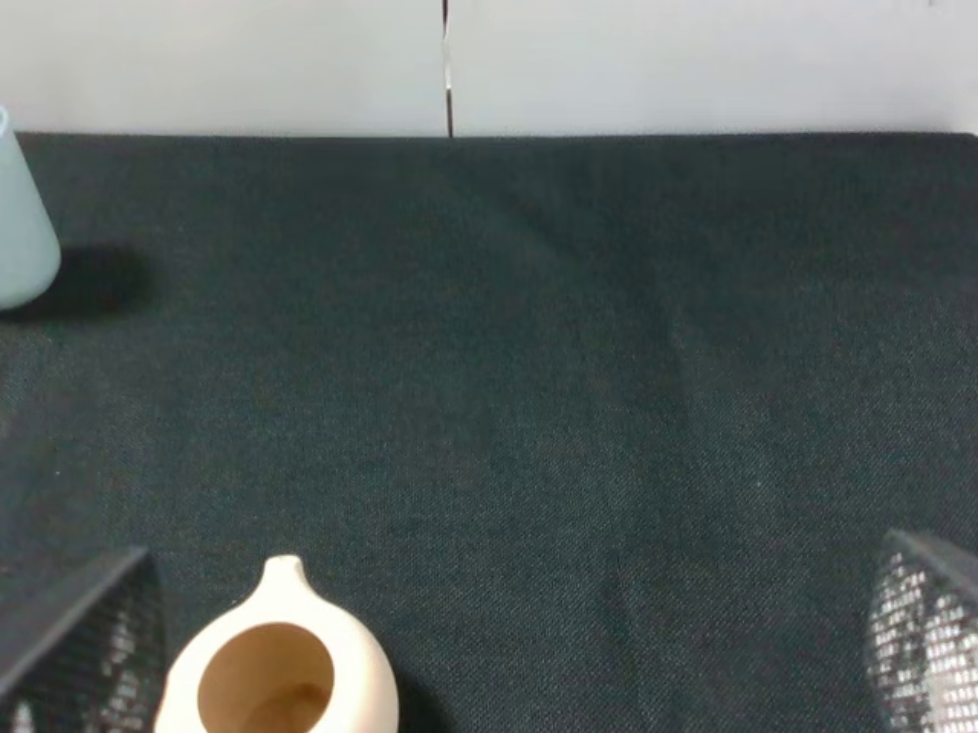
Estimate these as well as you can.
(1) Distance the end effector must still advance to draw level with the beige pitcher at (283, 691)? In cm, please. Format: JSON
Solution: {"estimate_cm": 19.0}
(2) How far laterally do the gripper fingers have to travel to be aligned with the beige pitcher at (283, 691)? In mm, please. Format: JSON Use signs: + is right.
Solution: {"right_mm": -78}
